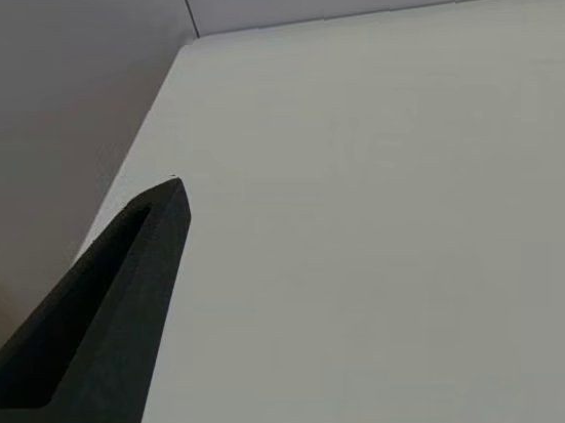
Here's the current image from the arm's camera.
### Quick one: depth of the point at (108, 301)?
Somewhere near 9.5 centimetres.

### Please determine how far apart the point at (222, 9) and the point at (545, 245) are.
Roughly 46.8 centimetres.

### If you measured straight from the point at (370, 384) to the point at (460, 124) with a ruler, what would you get?
I'd say 25.2 centimetres.

### Estimate, in the real 3D scene, the distance from the point at (108, 301) to the point at (400, 24).
Looks like 63.3 centimetres.

### What's the camera's distance to the point at (545, 245)?
Close to 39.4 centimetres.

### Is the separation between the point at (538, 387) and the camera under 47 centimetres? Reply YES or NO.
YES.

### How far is the point at (460, 124) from where the picture was taken?
Somewhere near 51.5 centimetres.

### camera to the point at (370, 384) distance pls
I'd say 34.8 centimetres.

